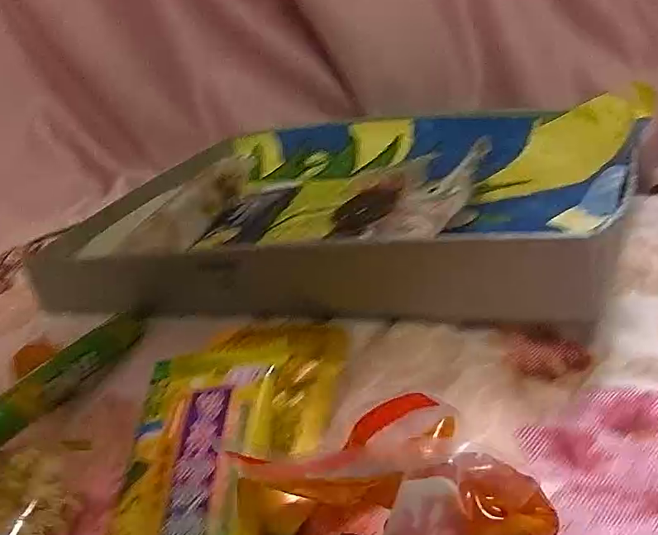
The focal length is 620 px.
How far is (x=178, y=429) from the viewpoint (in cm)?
19.8

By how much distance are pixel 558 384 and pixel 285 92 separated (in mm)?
429

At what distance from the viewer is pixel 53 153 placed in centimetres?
61.7

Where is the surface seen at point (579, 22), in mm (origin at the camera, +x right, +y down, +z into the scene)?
(186, -205, 439)

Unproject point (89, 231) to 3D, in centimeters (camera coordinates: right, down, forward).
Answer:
(-17.3, -3.2, 42.5)

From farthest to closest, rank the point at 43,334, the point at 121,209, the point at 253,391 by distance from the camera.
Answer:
the point at 121,209 > the point at 43,334 > the point at 253,391

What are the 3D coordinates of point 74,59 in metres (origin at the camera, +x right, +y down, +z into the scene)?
(-0.248, -0.209, 0.540)

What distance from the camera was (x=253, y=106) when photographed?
56.9cm

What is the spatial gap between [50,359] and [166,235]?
0.110m

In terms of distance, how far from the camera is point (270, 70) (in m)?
0.558

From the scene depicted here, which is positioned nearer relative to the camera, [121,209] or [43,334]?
[43,334]

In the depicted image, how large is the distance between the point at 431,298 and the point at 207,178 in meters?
0.225

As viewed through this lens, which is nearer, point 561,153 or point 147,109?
point 561,153

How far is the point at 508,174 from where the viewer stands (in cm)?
39.7

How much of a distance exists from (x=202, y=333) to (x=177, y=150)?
34.0 cm

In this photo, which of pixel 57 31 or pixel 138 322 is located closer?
pixel 138 322

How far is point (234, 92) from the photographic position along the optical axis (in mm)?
569

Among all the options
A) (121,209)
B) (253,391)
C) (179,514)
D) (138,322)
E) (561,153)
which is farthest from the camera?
(121,209)

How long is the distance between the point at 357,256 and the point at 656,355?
0.400 ft

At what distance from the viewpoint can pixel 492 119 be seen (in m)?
0.438

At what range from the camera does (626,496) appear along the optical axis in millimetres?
154

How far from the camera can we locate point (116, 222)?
0.447 m

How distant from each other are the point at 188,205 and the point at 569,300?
0.251 m
